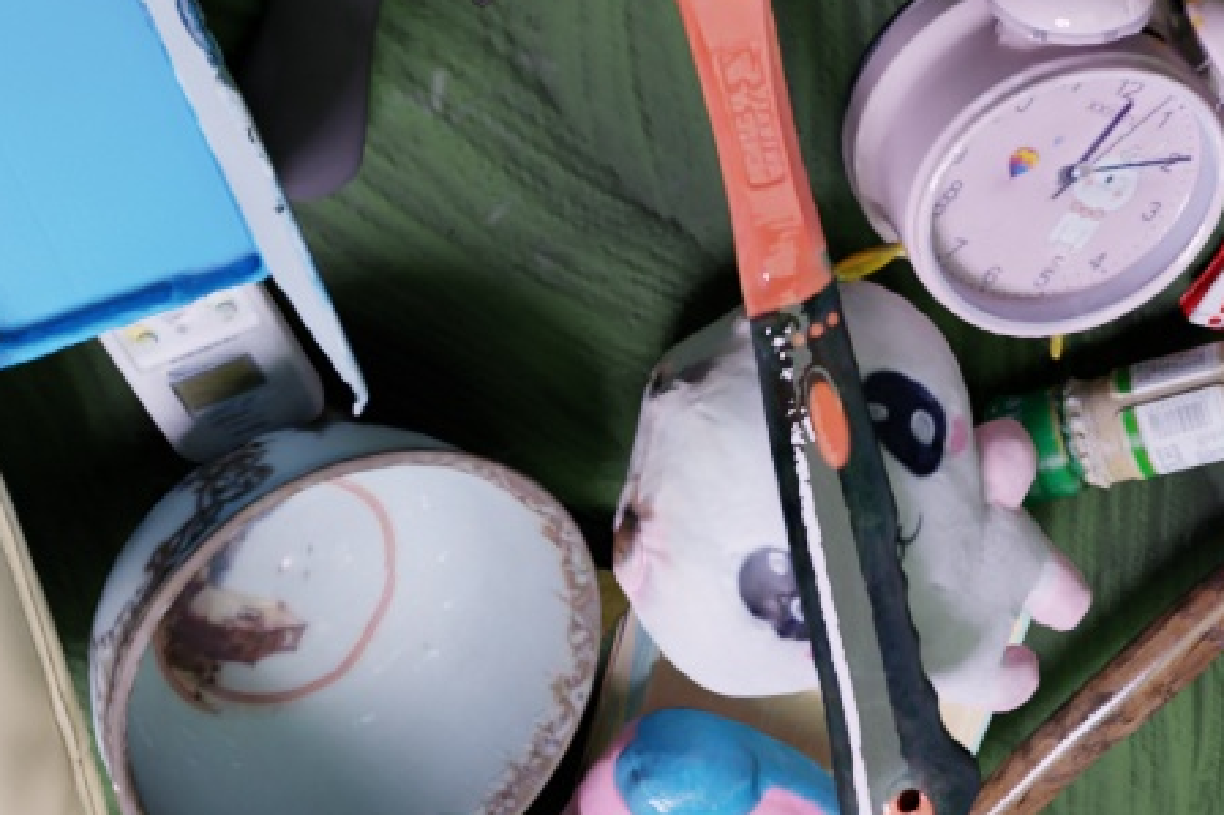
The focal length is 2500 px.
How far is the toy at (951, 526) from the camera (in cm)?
81.8
